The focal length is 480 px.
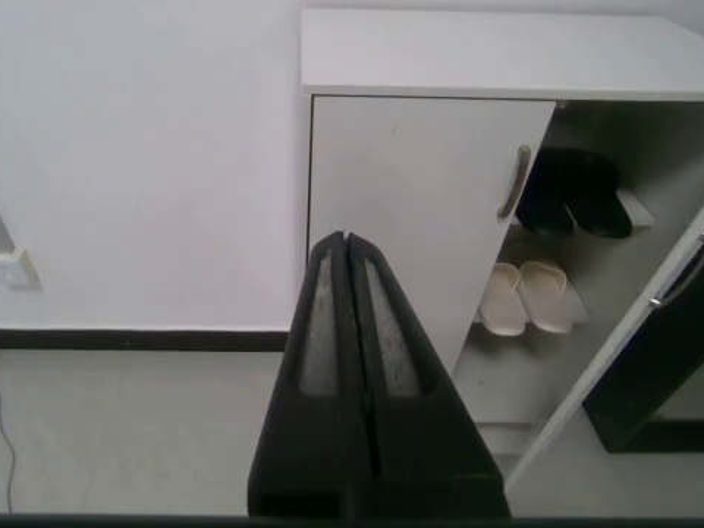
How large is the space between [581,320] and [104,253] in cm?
86.7

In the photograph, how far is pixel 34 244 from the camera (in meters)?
0.866

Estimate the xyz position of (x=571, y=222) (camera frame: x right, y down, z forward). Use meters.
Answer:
(0.285, -0.055, 0.667)

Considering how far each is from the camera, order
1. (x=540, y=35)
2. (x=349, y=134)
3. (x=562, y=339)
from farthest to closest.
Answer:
(x=562, y=339), (x=540, y=35), (x=349, y=134)

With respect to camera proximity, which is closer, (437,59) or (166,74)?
(437,59)

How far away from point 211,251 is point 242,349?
29.6 centimetres

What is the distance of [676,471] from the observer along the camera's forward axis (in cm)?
105.1

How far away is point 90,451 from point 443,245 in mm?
817

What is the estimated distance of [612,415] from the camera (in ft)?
3.288

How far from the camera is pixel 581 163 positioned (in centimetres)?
74.9

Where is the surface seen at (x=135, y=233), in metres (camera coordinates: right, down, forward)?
(-0.406, -0.056, 0.874)

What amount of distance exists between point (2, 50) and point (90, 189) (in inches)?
9.44

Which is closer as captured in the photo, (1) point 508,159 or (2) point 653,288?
(1) point 508,159

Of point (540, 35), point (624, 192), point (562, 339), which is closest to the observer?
point (540, 35)

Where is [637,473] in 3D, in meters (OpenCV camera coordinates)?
(0.577, 0.427, 1.037)

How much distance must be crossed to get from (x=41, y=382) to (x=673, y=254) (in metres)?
1.182

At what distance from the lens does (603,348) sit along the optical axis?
77.8 centimetres

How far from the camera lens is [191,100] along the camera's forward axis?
0.717 m

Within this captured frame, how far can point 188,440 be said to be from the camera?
3.149ft

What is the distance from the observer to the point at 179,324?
105.1 cm

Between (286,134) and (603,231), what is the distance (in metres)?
0.473

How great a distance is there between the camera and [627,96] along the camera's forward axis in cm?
48.9
